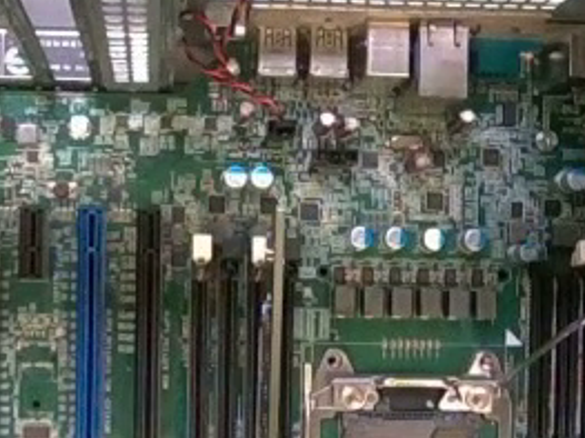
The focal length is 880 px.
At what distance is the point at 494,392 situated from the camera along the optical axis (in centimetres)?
32.5

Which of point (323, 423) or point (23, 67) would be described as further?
point (323, 423)

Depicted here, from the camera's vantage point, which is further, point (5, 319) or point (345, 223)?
point (345, 223)

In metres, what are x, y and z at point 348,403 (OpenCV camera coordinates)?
(0.020, 0.066, 0.314)

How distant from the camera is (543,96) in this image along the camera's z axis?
34.2cm

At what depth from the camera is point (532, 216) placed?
0.336m

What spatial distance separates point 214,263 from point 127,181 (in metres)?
0.044

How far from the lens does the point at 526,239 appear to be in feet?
1.098

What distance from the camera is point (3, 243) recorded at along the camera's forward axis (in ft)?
1.002

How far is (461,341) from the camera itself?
1.073ft

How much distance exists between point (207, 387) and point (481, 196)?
123 mm

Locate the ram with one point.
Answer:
(279, 387)

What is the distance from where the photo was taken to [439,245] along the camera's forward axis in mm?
322

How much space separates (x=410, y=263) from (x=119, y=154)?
0.113 metres

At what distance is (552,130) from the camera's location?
1.120ft

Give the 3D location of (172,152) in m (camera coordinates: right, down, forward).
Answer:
(-0.044, -0.024, 0.319)

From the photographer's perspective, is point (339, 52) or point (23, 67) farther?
point (339, 52)

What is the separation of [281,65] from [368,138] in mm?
44
